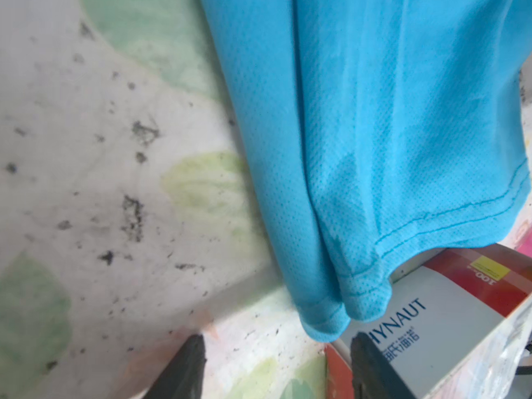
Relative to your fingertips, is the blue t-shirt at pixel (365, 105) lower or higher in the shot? higher
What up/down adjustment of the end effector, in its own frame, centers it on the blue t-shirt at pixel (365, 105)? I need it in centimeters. 7.0 up
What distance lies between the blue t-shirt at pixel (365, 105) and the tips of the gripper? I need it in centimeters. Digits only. 8.4
